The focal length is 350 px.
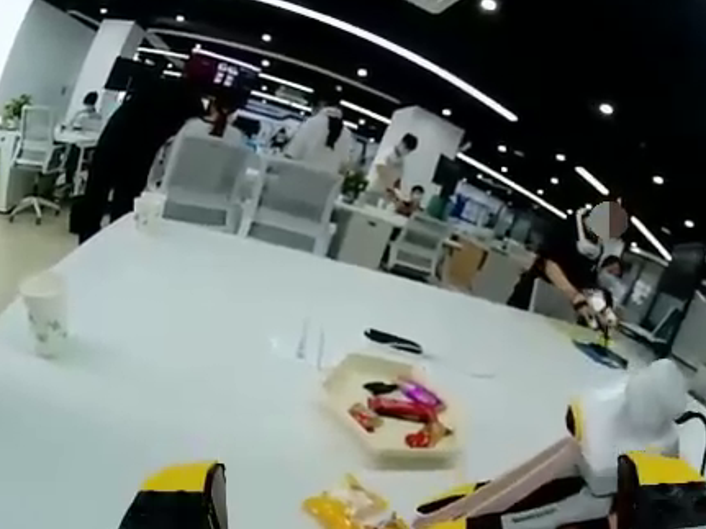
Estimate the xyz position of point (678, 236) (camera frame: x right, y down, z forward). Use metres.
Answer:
(5.045, -0.631, 3.676)

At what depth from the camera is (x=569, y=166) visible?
172.88 inches

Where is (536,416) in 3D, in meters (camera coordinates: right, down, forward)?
(0.333, 0.280, 0.532)

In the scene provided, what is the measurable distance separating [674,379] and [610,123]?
14.449ft

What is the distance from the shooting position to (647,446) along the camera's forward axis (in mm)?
118

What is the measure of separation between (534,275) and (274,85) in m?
5.892

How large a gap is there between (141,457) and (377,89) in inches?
234.43

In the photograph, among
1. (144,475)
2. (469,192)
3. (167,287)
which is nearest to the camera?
(144,475)

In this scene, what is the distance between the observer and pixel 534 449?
1.407 feet

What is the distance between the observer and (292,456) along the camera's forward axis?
317mm

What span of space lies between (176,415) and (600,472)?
0.376 meters

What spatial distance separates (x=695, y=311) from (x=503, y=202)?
12.456 ft

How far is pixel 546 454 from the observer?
0.558ft

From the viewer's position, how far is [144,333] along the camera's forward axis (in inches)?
16.56

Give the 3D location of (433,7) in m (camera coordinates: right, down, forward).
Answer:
(0.480, -1.947, 2.032)

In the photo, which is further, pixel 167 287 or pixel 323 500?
pixel 167 287

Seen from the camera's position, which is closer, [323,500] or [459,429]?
[323,500]

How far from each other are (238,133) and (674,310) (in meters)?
2.785

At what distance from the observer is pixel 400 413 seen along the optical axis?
16.71 inches

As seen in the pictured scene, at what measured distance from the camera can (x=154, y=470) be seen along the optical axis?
0.235 m

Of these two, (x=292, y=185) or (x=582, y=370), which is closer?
(x=582, y=370)

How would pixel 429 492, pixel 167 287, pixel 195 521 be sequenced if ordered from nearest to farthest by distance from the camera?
pixel 195 521
pixel 429 492
pixel 167 287

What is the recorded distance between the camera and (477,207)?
4.933 metres
